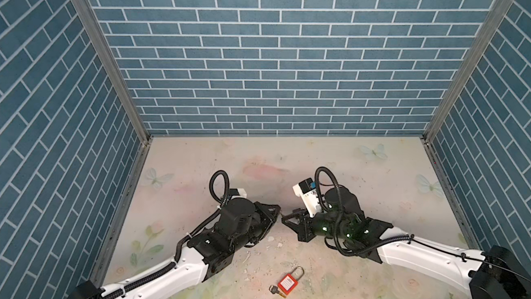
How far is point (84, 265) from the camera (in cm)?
88.8
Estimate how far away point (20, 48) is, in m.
0.655
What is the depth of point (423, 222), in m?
0.993
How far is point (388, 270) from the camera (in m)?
0.881
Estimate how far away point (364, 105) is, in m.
1.160
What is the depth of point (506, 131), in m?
0.860
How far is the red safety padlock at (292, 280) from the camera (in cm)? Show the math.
Endpoints: (280, 291), (303, 268)
Physical size ≈ 9.4 cm
Apparent size = √((303 - 280)² + (291 - 268)²) = 33 px
Focal length ≈ 300 px
Depth = focal length · physical size / apparent size = 300 · 9.4 / 33 = 85.5 cm
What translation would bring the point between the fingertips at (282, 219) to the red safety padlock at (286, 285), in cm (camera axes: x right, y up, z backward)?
1.2, -18.9, -2.9
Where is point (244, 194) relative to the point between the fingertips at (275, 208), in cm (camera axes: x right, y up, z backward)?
-8.2, 4.1, 3.4
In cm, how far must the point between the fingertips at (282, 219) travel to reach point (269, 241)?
16.6
